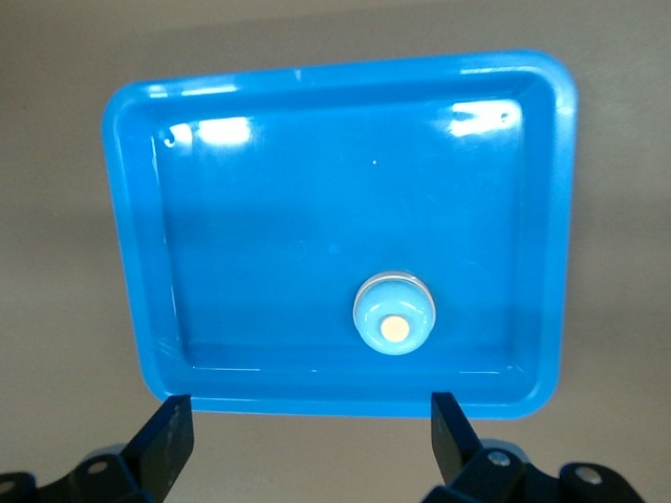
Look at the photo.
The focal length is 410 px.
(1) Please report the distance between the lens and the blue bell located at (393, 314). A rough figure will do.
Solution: approx. 12 inches
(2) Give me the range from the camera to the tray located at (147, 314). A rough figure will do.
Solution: approx. 13 inches
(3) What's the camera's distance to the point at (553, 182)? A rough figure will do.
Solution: approx. 11 inches
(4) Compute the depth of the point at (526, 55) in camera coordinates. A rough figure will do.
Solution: approx. 10 inches
